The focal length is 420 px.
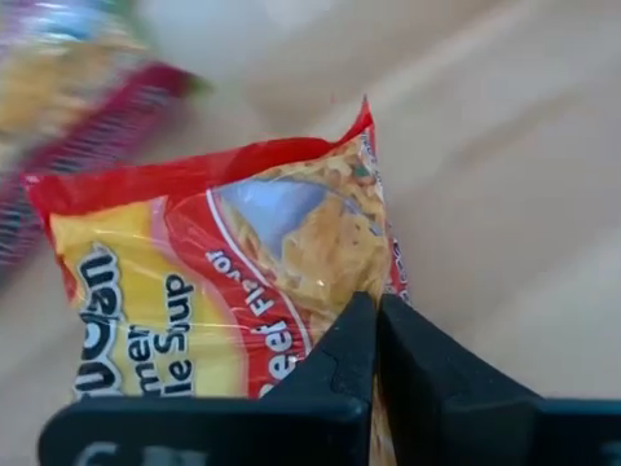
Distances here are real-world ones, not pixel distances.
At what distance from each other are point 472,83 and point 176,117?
0.11 meters

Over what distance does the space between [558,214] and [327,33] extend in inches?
4.23

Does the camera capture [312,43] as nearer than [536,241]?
No

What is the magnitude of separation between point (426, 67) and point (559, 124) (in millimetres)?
50

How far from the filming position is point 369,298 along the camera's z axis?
102 mm

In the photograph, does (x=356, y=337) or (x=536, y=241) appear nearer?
(x=356, y=337)

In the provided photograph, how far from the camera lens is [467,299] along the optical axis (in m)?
0.13

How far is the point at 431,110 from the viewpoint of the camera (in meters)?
0.15

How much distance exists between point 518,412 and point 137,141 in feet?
0.50

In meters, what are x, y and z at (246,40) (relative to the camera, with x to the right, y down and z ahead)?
(-0.025, -0.077, 0.169)

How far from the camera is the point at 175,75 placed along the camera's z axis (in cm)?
15.2

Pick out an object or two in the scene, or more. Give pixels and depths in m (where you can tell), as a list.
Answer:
- red-orange Maruchan packet (227,280)
- green-and-pink packet (5,143): 0.135 m

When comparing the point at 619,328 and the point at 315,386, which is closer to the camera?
the point at 315,386

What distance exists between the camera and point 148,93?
0.15m

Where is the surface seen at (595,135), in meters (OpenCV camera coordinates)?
(0.095, -0.032, 0.133)

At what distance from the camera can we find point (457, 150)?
0.462 feet

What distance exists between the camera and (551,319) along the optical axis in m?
0.12

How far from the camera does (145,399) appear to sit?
3.7 centimetres
